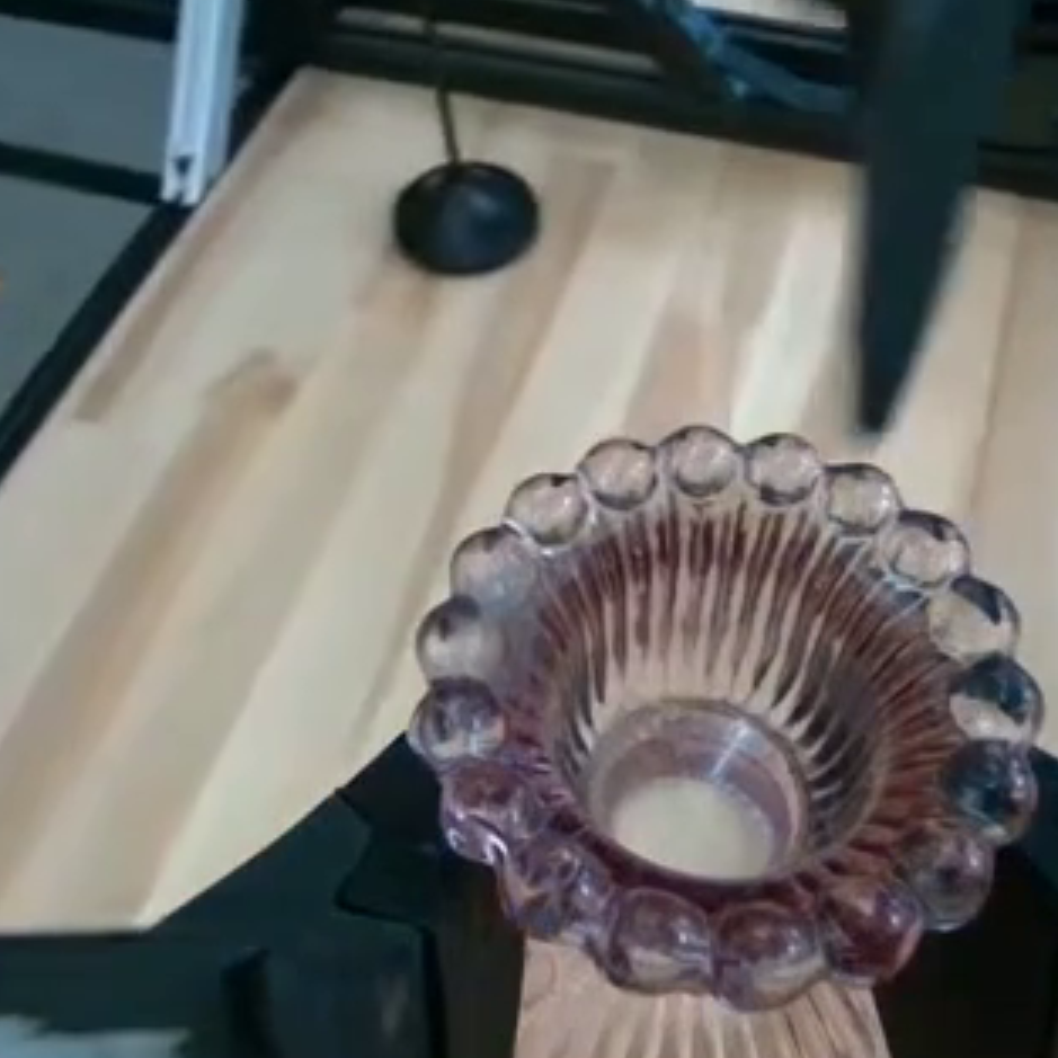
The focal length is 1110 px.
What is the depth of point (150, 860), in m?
0.359
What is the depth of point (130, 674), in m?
0.396
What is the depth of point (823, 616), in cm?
7.7
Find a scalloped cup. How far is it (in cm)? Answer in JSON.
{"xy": [728, 714], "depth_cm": 8.1}
